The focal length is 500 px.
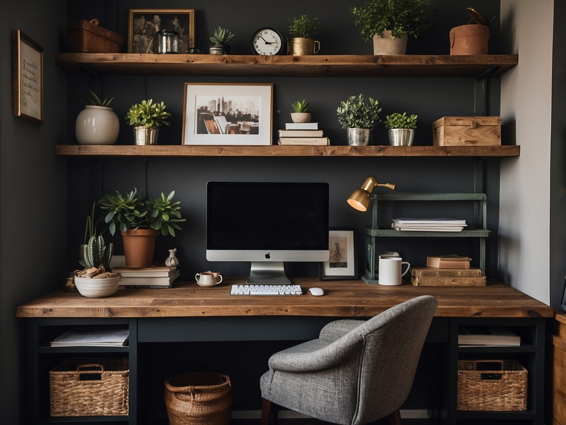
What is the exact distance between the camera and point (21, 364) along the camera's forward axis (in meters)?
2.18

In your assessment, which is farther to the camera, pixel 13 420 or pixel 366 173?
pixel 366 173

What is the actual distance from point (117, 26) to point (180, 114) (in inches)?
22.8

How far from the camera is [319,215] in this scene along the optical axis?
8.54 ft

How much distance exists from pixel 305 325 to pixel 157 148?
44.0 inches

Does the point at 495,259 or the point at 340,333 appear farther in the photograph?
the point at 495,259

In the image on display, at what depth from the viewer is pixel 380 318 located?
1.72 m

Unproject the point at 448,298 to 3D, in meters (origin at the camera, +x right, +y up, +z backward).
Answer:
(0.75, -0.39, -2.28)

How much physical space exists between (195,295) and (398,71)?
5.08ft

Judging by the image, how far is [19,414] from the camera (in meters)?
2.15

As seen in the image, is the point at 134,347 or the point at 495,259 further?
the point at 495,259

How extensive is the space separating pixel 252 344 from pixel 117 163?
1.24 metres

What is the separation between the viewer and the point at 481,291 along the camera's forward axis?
8.00 feet

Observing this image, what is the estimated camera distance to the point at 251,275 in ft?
8.61

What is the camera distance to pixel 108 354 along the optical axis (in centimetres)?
252

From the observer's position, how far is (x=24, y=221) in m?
2.24

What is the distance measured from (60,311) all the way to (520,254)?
216 cm

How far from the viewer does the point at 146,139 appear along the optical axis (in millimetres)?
2581

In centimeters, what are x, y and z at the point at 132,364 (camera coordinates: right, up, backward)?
(-65, -66, -218)

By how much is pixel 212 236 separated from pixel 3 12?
52.3 inches

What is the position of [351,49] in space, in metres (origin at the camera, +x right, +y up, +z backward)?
(0.38, 0.90, -2.78)
